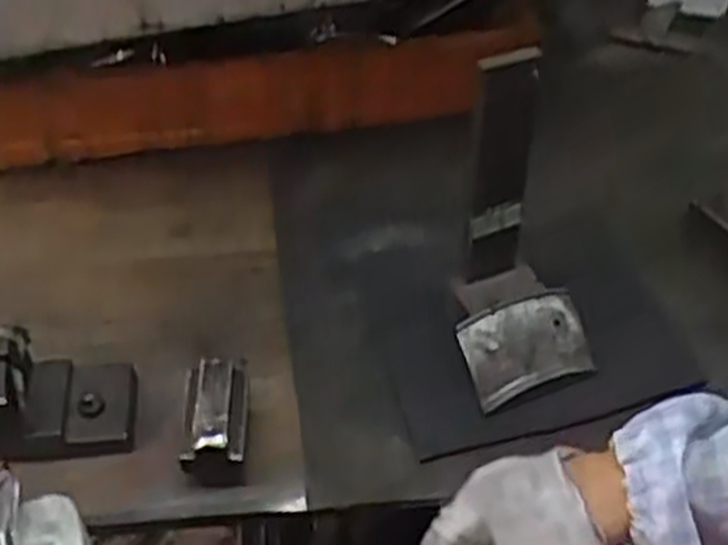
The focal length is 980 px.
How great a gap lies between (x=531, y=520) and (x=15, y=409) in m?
0.323

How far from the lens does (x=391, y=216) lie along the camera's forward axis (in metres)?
0.769

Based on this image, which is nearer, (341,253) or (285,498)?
(285,498)

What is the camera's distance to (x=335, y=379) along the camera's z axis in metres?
0.668

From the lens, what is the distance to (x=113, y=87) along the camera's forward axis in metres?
0.763

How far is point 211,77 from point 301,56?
7.5 cm

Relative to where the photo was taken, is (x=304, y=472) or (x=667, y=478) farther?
(x=304, y=472)

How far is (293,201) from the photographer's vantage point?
743mm

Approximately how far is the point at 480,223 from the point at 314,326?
5.63 inches

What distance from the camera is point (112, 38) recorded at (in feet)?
2.484

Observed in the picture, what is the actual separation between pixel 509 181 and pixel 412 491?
0.209 m

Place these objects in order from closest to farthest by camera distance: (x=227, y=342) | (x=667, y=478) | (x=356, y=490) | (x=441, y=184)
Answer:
(x=667, y=478)
(x=356, y=490)
(x=227, y=342)
(x=441, y=184)

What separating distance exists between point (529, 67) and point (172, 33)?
1.050 ft

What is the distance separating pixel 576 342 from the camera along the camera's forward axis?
2.193 feet

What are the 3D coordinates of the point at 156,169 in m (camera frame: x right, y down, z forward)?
(-0.175, -0.087, 0.833)

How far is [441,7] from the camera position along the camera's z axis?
885 millimetres

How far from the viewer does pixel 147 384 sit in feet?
2.219

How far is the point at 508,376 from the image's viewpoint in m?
0.653

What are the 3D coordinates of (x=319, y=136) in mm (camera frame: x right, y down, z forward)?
(-39, -118, 853)

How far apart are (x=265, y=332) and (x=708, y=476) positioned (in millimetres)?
338

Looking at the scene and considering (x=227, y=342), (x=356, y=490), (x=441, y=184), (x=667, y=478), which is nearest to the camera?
(x=667, y=478)

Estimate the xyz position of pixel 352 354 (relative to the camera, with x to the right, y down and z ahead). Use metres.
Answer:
(-0.008, 0.057, 0.688)

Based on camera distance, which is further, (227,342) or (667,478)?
(227,342)
